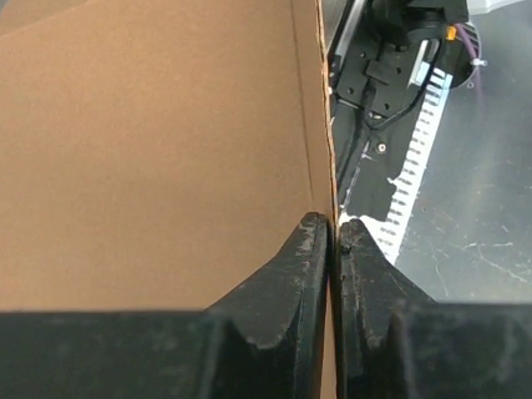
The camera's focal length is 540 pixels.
Q1. How far is it from the fingertips to the cardboard @ (121, 146)? Report lengths in cm.
A1. 10.0 cm, roughly.

